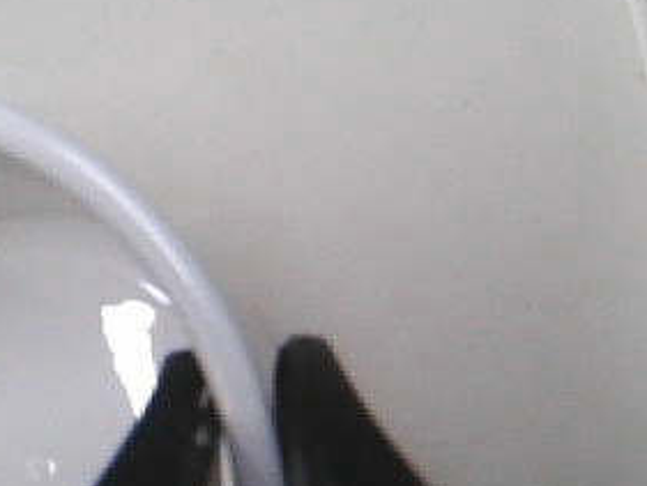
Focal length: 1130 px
Query: Does the surface at [111, 247] sit beyond the 8 centimetres mark from the camera? Reply YES or NO.
Result: YES
Query: Does the surface at [496, 339] sit beyond the 12 centimetres mark from the camera? Reply YES or NO.
Result: YES
Query: Does the surface at [309, 371] sit beyond the 20 centimetres mark from the camera? Reply YES or NO.
Result: NO
Query: Does the surface at [632, 406] sit beyond the 17 centimetres mark from the camera? Reply YES or NO.
Result: YES
Query: Does the surface at [183, 95] sit beyond the 40 centimetres mark from the camera? Reply YES or NO.
Result: NO
Query: Does the surface at [247, 266] sit beyond the 48 centimetres mark from the camera? Reply YES or NO.
Result: NO
Query: Camera distance of the surface at [355, 337]? Tell me briefly.
Result: 22.9 centimetres from the camera.
